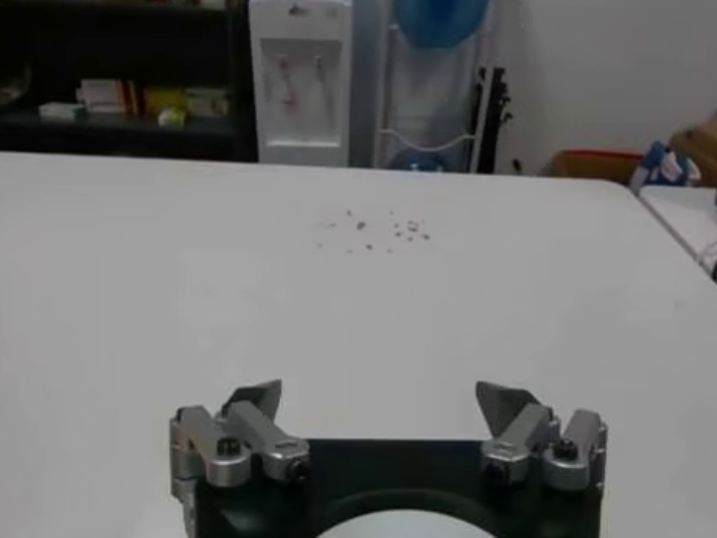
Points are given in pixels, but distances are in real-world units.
**Now find how far point (x=356, y=75) is from point (x=481, y=45). Reply in plain English.**
I get 44.1 centimeters.

**What's the depth to point (x=356, y=75)? Reply in plain English.**
Its depth is about 184.3 centimeters.

**Point (x=356, y=344) is how far from the camera? Reply in plain English.**
Close to 39.0 centimeters.

**Which one is deeper in the image, point (x=142, y=513) or point (x=481, y=45)? Reply in plain English.**
Point (x=481, y=45) is deeper.

**What distance is point (x=196, y=190) from the camera at? Reply in plain English.**
About 59.3 centimeters from the camera.

**How far away from the viewer does point (x=344, y=425) sit? Reply in plain English.**
Somewhere near 32.6 centimeters.

**I'm wondering how far point (x=272, y=302) is from point (x=356, y=344). Reply in plain English.**
That's roughly 8.5 centimeters.

